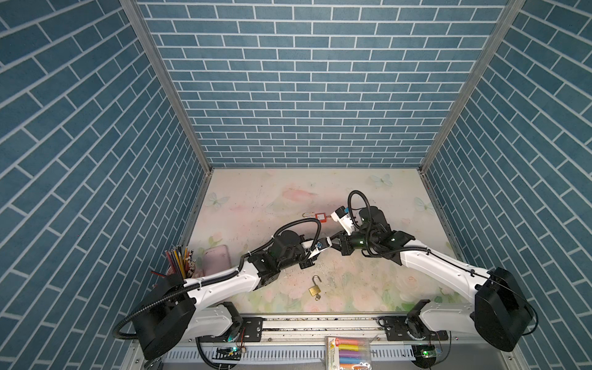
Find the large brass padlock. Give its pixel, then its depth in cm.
(315, 290), 84.2 cm
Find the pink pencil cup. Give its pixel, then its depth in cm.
(180, 256), 76.5 cm
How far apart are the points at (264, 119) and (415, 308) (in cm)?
92.9
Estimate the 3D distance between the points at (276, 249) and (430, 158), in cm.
100.9
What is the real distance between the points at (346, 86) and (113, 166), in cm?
84.5
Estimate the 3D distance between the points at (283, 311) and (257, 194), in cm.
54.7
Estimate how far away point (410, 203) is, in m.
1.101
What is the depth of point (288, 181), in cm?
118.7
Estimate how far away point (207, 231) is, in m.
0.997
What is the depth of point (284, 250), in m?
0.616
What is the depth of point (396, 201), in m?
1.104
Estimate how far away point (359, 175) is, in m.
1.241
